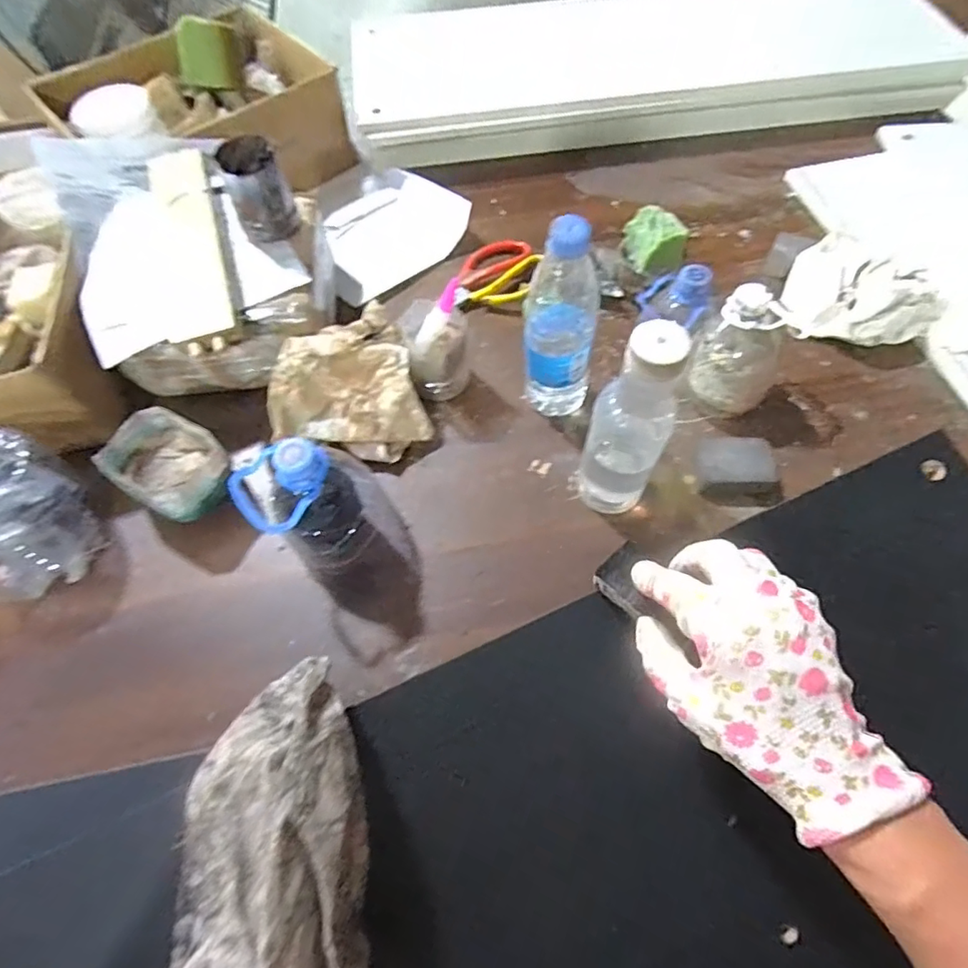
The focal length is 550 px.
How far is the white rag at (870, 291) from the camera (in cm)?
61.2
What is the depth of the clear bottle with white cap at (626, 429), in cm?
45.8
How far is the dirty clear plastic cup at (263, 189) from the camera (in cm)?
55.7
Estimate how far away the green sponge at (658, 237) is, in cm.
60.9
